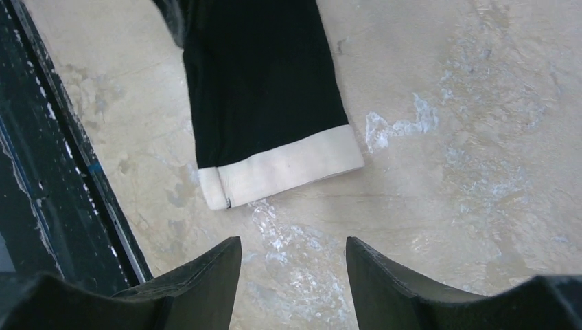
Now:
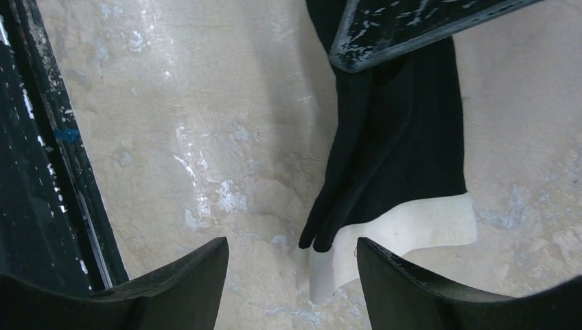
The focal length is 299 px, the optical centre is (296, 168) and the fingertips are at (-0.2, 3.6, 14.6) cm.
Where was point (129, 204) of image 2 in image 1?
[133, 198]
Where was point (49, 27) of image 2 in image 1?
[73, 101]
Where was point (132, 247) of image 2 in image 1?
[141, 230]
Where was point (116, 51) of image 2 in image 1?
[108, 100]
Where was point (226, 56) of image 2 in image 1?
[169, 78]
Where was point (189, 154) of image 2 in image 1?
[162, 151]
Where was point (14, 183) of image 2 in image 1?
[68, 203]
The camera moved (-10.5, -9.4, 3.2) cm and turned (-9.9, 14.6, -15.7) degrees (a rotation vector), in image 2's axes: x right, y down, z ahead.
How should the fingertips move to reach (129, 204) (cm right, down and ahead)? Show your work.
In image 1: (133, 198)
Lens distortion: small
Corrected for the turn = (133, 198) rotated by (9.9, -14.6, 15.7) degrees = (18, 80)
Shift in y = 80 - 204 = -124 px
Pixels from centre = 80 - 168 = -88 px
Depth = (focal length * move down - pixels from centre * move ahead) / shift = (299 * (-9.4) - (-88) * 3.2) / (-124) = (-2810.6 - (-281.6)) / (-124) = -2529 / (-124) = 20.4 cm
Right of the camera = (x - centre x) * depth / focal length = (129 - 296) * 20.4 / 299 = -11.4 cm
Down from the camera = (y - centre y) * depth / focal length = (204 - 168) * 20.4 / 299 = 2.5 cm
From the fingertips = (right, down, depth) - fingertips = (-11.4, 2.5, 20.4) - (-0.2, 3.6, 14.6) = (-11.2, -1.1, 5.8) cm
Between the fingers? no
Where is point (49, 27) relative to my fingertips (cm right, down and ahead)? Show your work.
In image 1: (73, 101)
Lens distortion: small
Corrected for the turn = (73, 101) rotated by (9.9, -14.6, 15.7) degrees = (-58, -80)
Shift in x = -58 - 49 = -107 px
Pixels from centre = -58 - 296 = -354 px
Depth = (focal length * move right - pixels from centre * move ahead) / shift = (299 * (-10.5) - (-354) * 3.2) / (-107) = (-3139.5 - (-1132.8)) / (-107) = -2006.7 / (-107) = 18.8 cm
Right of the camera ≈ -15.7 cm
Down from the camera ≈ -9.0 cm
From the fingertips = (right, down, depth) - fingertips = (-15.7, -9.0, 18.8) - (-0.2, 3.6, 14.6) = (-15.5, -12.6, 4.2) cm
Between the fingers? no
